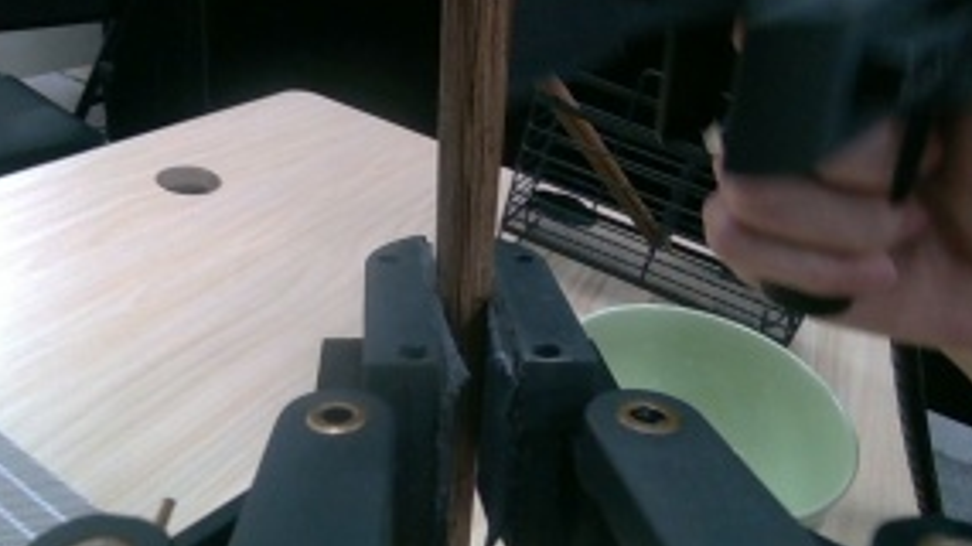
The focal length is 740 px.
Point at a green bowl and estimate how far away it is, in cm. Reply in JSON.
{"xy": [676, 349], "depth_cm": 35.7}
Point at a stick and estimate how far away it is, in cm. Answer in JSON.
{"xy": [472, 247], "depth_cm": 8.0}
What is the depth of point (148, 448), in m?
0.343
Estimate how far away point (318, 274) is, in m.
0.495
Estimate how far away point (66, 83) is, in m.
1.680
